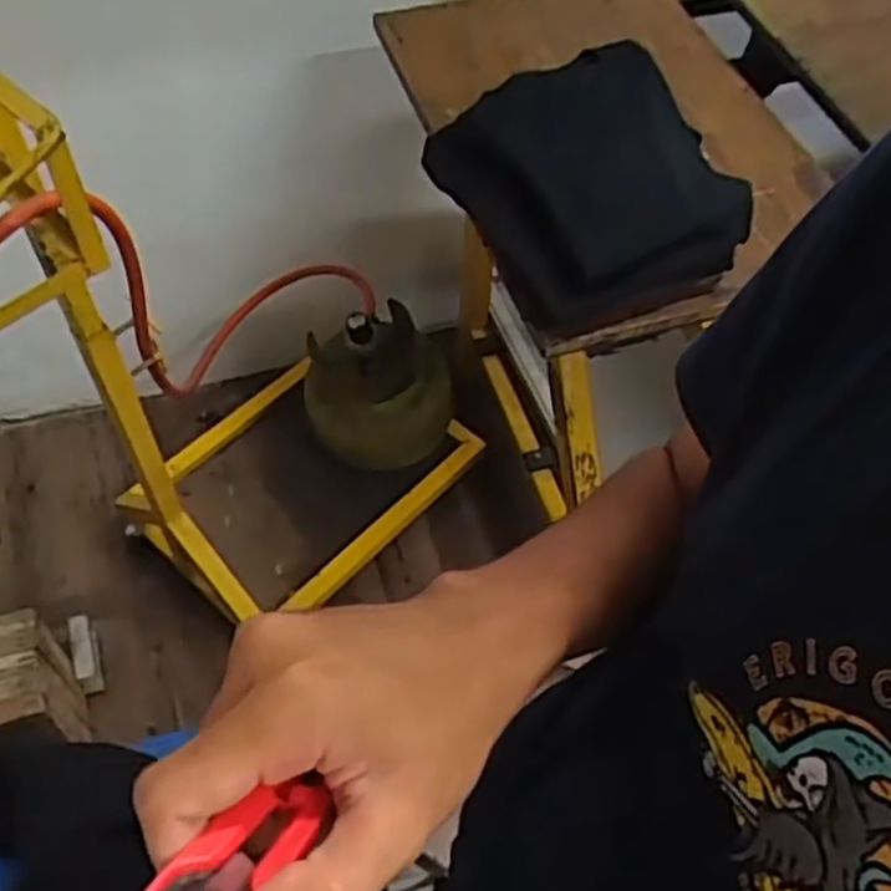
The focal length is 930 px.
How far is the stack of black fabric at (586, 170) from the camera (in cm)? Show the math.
Opposite edges: (515, 75), (670, 304)
Physical size ≈ 28.3 cm
Apparent size = √((670 − 515)² + (304 − 75)²) = 277 px
Distance = focal length × physical size ÷ apparent size = 930 × 28.3 ÷ 277 = 95.0 cm
